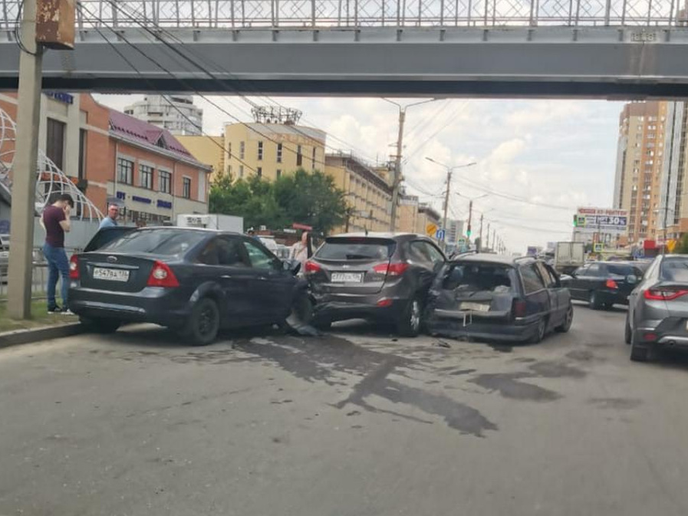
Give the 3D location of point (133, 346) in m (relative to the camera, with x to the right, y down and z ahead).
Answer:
(-2.79, 1.17, 8.82)

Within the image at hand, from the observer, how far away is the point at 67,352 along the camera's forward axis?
8175 millimetres

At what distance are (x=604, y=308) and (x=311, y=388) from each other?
1502cm

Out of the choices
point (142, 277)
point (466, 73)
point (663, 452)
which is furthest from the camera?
point (466, 73)

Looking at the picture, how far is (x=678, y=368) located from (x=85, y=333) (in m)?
8.20

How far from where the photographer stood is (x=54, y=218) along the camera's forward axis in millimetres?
10030

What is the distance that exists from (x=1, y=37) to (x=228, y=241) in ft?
34.3

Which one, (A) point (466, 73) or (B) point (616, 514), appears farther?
(A) point (466, 73)

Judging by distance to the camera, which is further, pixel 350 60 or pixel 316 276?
pixel 350 60

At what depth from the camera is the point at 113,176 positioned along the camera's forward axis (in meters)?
42.7

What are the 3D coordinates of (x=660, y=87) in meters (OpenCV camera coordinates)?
(6.97, -3.78, 14.89)

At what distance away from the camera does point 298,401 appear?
6.21 m

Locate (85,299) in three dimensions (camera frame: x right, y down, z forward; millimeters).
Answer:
(-3495, 560, 8962)

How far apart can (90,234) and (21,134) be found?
22298mm

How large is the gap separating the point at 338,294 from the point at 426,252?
6.87ft

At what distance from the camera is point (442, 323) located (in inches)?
425

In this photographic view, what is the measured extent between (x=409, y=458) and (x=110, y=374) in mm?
3726

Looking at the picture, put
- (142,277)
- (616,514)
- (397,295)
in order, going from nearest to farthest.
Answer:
1. (616,514)
2. (142,277)
3. (397,295)

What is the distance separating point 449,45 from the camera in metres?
14.7

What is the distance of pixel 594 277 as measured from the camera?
64.7 ft

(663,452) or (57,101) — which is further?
(57,101)

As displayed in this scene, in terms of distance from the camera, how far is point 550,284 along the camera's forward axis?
465 inches

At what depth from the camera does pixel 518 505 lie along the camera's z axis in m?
3.96
